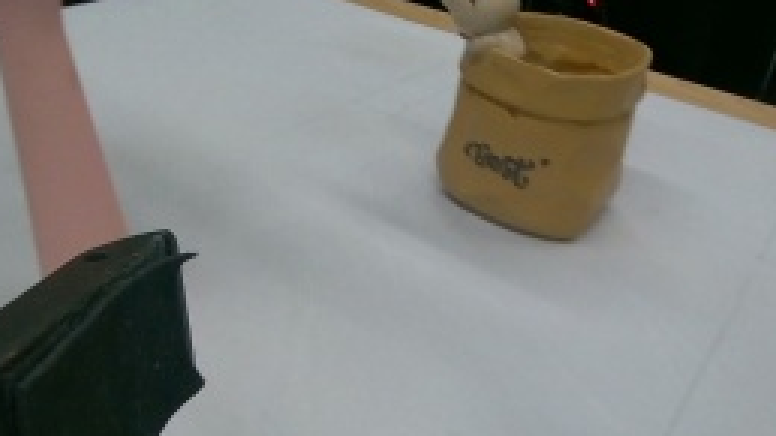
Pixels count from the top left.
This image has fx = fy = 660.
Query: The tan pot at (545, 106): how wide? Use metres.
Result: 0.072 metres
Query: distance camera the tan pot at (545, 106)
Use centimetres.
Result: 25.2 centimetres
